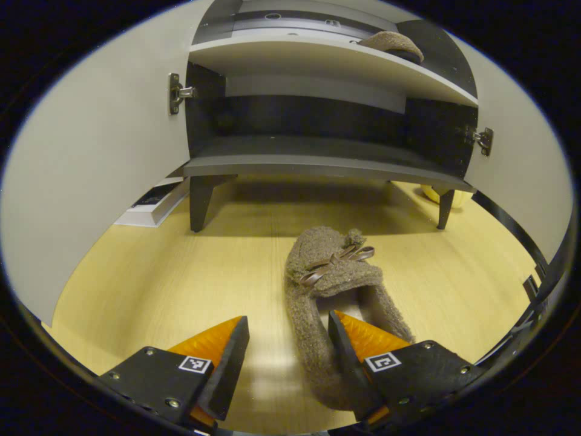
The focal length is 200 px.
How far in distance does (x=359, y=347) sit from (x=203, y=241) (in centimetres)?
23.7

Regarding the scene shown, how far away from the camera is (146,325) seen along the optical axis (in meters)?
0.131

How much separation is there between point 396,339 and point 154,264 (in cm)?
27.6

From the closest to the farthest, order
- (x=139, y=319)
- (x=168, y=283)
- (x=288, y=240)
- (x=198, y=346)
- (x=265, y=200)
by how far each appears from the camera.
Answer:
1. (x=198, y=346)
2. (x=139, y=319)
3. (x=168, y=283)
4. (x=288, y=240)
5. (x=265, y=200)

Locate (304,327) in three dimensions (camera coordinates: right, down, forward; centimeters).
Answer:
(1.2, 9.8, 13.0)

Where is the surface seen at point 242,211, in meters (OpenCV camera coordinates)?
(-0.078, -0.013, 0.312)

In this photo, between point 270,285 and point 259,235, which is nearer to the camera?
point 270,285

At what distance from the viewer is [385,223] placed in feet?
0.985

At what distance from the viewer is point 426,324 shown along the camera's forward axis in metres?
0.144

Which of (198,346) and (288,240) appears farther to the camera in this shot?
(288,240)

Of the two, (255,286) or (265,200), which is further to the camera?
(265,200)

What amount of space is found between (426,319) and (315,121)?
407 mm

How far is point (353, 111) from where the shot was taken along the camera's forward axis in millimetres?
321

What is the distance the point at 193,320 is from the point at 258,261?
11.0cm

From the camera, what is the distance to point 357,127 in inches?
13.56

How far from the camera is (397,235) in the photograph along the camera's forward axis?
10.82 inches

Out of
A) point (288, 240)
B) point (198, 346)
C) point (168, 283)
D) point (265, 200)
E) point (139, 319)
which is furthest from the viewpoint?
point (265, 200)

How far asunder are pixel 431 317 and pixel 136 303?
0.347 metres

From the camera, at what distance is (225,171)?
19.3cm

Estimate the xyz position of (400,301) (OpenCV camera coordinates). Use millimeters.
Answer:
(127, 107, 175)

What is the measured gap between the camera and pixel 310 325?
130mm

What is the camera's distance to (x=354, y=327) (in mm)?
109

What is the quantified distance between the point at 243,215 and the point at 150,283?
183mm
